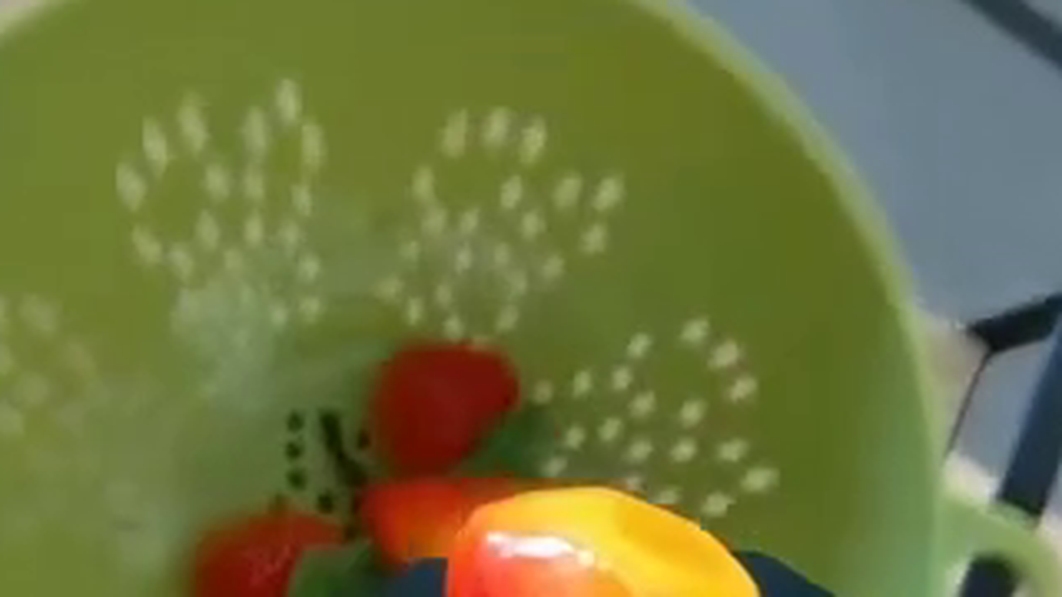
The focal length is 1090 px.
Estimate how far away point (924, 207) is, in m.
1.505
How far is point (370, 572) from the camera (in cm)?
17.8
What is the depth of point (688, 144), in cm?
17.0
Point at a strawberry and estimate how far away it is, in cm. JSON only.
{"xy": [443, 389], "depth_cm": 19.4}
